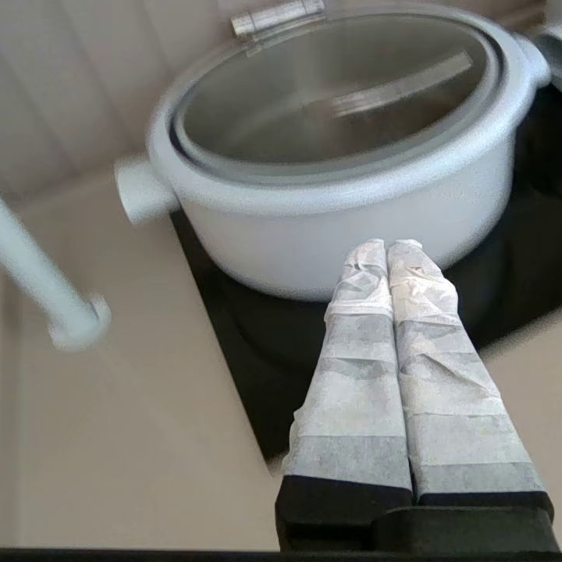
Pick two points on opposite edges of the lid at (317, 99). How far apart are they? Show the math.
True size ≈ 27.9 cm
Opposite edges: (174, 120), (499, 73)
Apparent size = √((499 - 174)² + (120 - 73)²) = 328 px
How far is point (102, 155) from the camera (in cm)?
61.5
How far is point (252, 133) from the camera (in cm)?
56.6
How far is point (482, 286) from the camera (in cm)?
42.2
